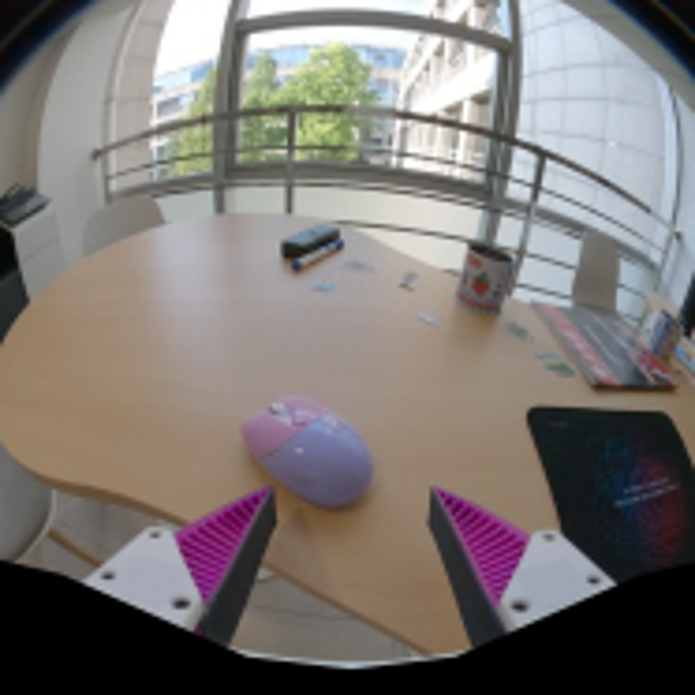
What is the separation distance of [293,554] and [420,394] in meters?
0.182

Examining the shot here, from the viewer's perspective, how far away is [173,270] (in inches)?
19.66

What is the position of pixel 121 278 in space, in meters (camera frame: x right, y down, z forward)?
(-0.412, -0.135, 0.482)

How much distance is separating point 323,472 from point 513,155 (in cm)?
182.6

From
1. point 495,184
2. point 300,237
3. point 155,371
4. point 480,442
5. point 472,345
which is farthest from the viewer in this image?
point 495,184

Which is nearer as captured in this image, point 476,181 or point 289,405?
point 289,405

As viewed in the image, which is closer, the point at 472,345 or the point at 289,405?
the point at 289,405

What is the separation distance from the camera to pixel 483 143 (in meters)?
1.360

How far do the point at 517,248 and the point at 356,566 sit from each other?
1.870m

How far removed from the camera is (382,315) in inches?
15.88

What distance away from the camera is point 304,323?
37.6cm

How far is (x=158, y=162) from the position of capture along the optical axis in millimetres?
1502

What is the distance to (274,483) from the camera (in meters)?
0.210

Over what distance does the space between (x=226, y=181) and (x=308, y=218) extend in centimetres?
118.1

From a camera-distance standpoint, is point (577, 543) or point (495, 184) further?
point (495, 184)

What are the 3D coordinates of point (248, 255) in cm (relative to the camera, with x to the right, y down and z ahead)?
(-17.5, -16.4, 54.7)

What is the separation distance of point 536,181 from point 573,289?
0.629 meters

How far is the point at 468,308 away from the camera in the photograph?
440 millimetres

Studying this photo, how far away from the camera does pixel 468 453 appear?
241mm

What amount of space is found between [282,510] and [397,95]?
1777 millimetres

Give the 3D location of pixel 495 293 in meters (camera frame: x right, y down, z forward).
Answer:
(0.200, -0.077, 0.410)

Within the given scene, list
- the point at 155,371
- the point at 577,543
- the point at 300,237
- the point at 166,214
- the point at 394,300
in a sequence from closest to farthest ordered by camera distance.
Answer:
the point at 577,543
the point at 155,371
the point at 394,300
the point at 300,237
the point at 166,214

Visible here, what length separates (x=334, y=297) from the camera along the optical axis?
1.427ft
